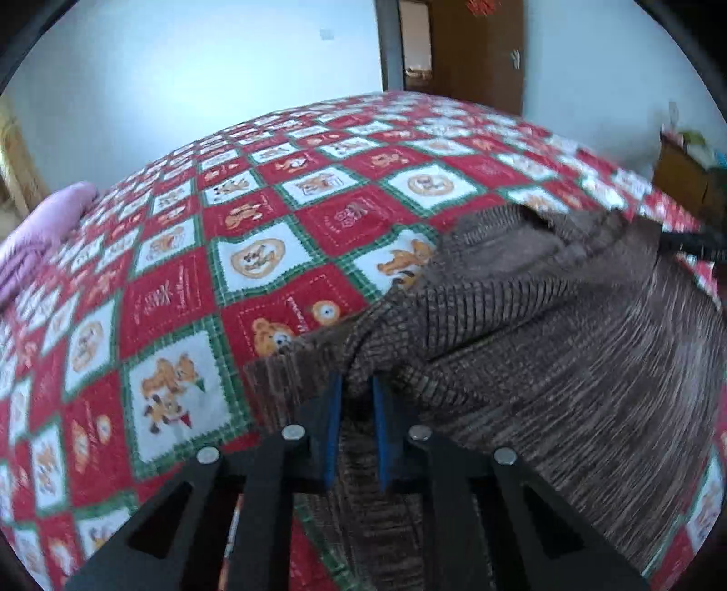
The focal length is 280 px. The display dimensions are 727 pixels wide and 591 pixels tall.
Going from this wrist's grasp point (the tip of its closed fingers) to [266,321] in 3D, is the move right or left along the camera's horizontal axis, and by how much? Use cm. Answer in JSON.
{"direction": "left", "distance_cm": 5.9}

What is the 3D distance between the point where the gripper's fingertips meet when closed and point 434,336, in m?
0.04

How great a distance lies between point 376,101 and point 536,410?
966mm

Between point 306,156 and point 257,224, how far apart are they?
0.19 meters

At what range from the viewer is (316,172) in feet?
1.08

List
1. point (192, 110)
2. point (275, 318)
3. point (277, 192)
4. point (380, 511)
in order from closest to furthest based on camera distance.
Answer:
point (380, 511), point (275, 318), point (277, 192), point (192, 110)

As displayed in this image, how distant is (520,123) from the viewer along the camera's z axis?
1.695ft

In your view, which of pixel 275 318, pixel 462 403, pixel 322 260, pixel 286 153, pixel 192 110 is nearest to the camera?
pixel 462 403

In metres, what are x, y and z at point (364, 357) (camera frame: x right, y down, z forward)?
(0.004, 0.020, 0.118)

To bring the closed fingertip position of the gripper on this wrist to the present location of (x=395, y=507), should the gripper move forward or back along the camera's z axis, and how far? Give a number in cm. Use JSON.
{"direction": "back", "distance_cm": 3.6}

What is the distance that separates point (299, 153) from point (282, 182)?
0.11 meters

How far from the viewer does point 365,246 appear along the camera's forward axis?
0.22 meters

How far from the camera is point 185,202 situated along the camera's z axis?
0.33 metres

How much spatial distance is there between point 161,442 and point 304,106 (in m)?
1.07

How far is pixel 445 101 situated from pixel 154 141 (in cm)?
160.4

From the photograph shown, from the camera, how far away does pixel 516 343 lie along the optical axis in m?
0.14

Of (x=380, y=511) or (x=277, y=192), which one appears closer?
(x=380, y=511)

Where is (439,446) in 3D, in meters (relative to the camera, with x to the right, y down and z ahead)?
(0.024, 0.039, 0.070)

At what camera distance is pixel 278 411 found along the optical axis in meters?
0.13

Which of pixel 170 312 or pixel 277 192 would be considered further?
pixel 277 192

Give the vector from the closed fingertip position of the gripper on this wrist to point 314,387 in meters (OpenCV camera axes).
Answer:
(-0.020, 0.003, 0.001)

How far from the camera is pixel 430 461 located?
0.07 metres

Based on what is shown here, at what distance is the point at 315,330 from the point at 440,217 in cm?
15.3

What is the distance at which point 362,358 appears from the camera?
4.65 inches

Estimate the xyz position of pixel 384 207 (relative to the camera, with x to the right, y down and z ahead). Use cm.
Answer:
(2.8, -9.9, 25.5)

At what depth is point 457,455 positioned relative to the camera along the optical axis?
6.7 cm
